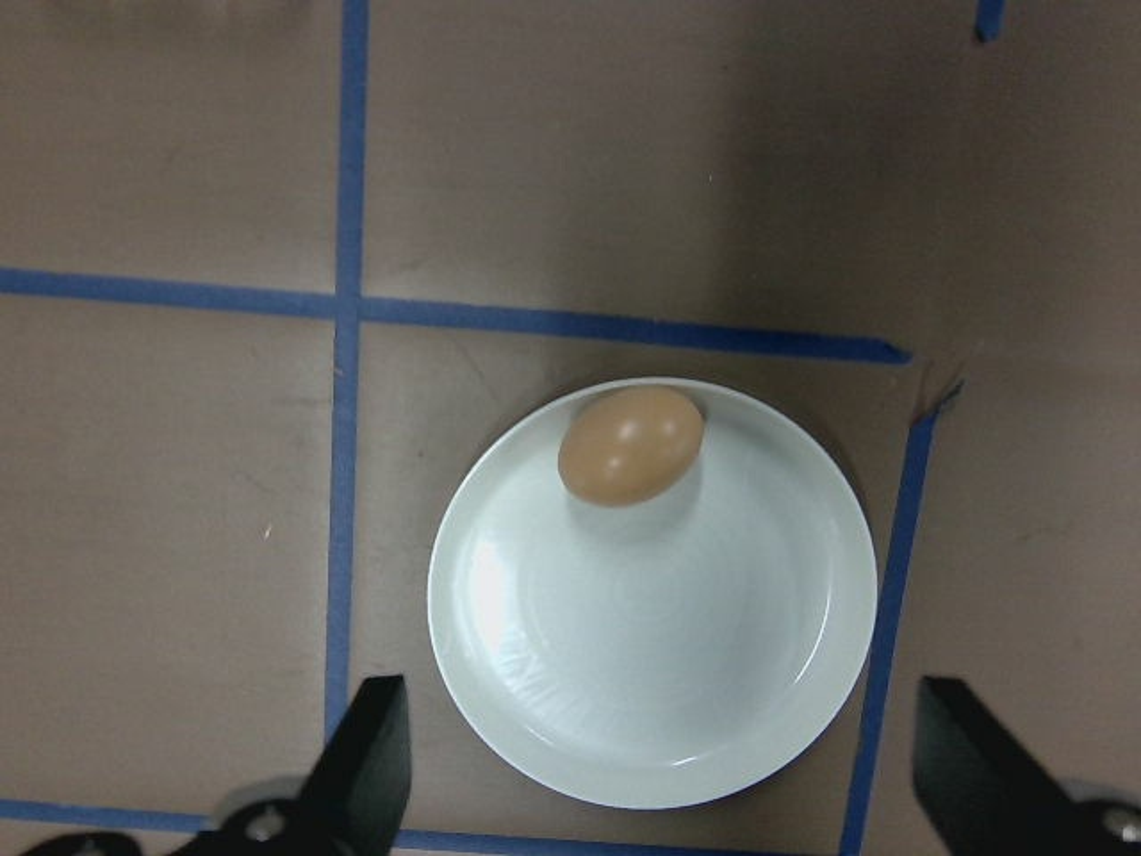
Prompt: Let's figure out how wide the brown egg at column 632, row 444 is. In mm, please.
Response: approximately 55 mm

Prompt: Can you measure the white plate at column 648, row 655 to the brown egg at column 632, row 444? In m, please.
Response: approximately 0.10 m

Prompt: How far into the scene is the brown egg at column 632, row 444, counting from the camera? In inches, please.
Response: approximately 12 in

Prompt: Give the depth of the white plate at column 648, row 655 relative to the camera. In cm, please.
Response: approximately 35 cm

